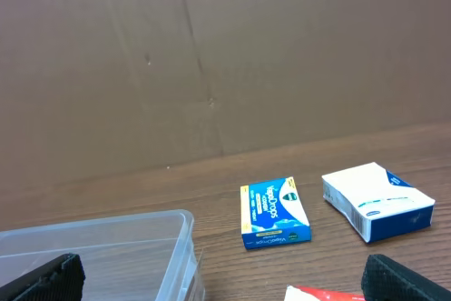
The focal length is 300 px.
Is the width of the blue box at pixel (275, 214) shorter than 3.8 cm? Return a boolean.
false
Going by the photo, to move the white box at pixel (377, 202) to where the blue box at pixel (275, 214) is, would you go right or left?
left
